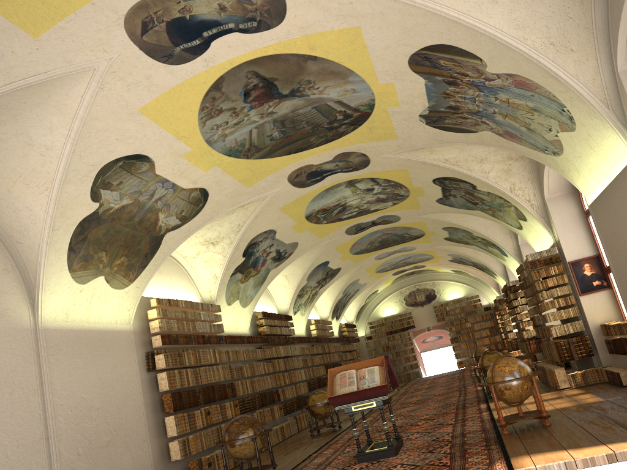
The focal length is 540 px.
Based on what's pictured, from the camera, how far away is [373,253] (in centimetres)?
2915

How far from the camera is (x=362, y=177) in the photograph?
17014 mm

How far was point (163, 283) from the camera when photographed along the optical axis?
16126 mm

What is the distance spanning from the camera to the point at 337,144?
1409cm

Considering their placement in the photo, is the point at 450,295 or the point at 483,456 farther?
the point at 450,295

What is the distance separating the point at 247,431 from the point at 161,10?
27.6 feet

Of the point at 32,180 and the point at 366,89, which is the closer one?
the point at 32,180

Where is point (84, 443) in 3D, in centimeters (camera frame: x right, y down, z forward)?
(-465, 403, 1105)

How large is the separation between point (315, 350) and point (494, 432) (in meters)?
17.2

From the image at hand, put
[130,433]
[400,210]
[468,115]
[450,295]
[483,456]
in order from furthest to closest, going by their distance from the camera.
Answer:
[450,295]
[400,210]
[130,433]
[468,115]
[483,456]

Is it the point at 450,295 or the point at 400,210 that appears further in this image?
the point at 450,295

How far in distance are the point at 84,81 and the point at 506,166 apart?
11442mm

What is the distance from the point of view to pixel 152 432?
13507 mm

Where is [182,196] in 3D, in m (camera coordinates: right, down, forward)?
(-3.19, -1.21, 13.21)

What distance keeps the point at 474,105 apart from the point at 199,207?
23.7 feet

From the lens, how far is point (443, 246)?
99.1ft

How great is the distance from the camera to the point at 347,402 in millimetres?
11045

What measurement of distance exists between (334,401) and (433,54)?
6902 millimetres

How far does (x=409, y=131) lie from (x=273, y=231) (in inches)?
272

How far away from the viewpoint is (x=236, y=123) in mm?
11687

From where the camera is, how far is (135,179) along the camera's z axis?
11.5 meters

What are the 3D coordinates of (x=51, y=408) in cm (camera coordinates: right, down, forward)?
(-505, 313, 1046)

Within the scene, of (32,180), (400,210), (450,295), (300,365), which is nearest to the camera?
(32,180)
